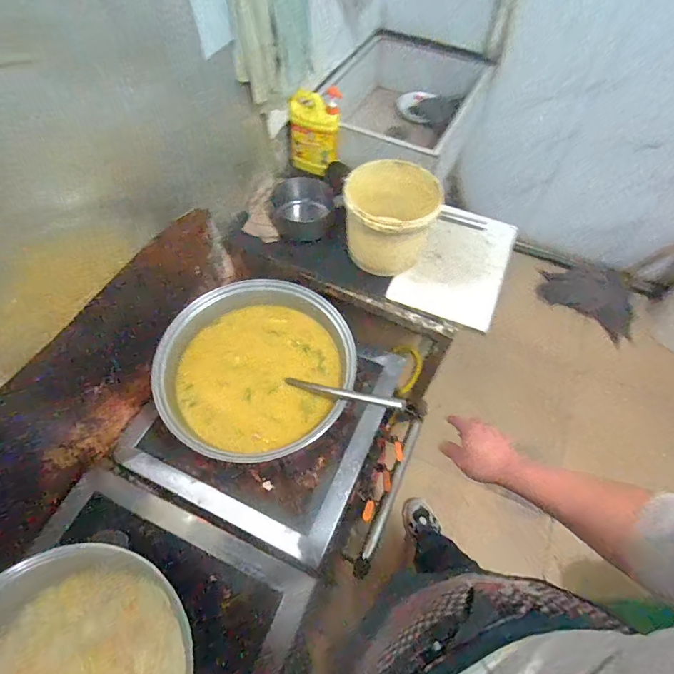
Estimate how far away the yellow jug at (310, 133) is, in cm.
124.9
